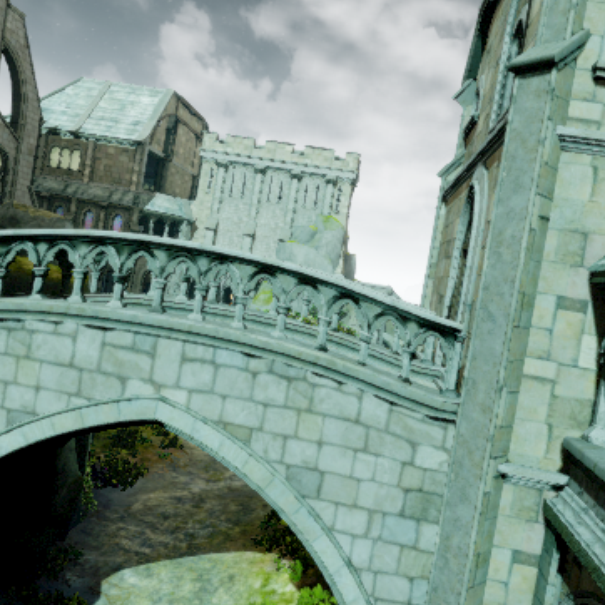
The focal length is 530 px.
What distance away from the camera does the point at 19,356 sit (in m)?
8.71

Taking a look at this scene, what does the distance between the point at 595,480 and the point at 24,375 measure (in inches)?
329

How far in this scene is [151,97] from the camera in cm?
4822

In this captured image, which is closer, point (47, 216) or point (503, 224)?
point (503, 224)

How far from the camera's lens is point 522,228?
23.1 ft

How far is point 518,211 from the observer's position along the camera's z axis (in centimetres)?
709

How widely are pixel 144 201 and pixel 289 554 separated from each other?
37110mm

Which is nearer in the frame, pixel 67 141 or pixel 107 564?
pixel 107 564

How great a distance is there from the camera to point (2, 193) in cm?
3651

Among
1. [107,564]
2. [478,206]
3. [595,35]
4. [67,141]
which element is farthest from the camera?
[67,141]

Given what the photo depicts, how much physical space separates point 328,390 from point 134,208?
39508 millimetres

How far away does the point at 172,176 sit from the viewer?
51.6m

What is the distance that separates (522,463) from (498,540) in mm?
1151

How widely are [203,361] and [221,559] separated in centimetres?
789

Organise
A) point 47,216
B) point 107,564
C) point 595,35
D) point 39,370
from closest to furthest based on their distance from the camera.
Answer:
point 595,35 < point 39,370 < point 107,564 < point 47,216

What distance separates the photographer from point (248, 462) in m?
8.30

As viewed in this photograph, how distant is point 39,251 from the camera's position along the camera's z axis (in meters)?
8.83

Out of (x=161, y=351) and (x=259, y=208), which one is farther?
(x=259, y=208)

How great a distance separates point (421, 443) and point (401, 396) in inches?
31.0

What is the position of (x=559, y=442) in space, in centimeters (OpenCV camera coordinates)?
(361, 195, 749)

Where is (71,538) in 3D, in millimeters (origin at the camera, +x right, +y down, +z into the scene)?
(-6026, 6136, 14383)

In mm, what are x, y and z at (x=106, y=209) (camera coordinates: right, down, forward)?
(-16167, -7735, 44377)

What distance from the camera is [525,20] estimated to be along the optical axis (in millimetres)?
9037
